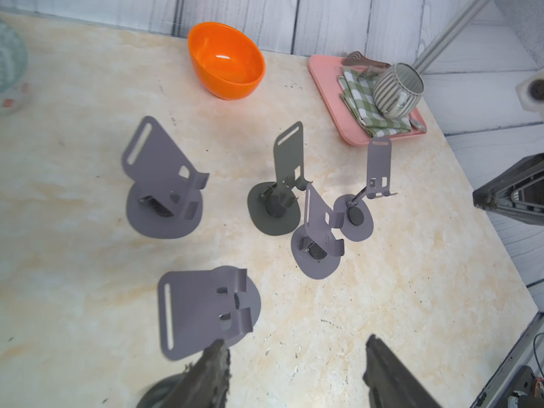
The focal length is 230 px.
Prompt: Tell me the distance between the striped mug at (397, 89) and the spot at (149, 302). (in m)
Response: 0.540

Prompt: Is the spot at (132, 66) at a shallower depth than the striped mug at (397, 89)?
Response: yep

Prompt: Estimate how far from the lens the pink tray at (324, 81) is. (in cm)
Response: 50.1

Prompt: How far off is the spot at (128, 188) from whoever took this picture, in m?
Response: 0.291

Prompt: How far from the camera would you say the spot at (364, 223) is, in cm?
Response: 39.5

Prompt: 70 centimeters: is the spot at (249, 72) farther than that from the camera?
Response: nope

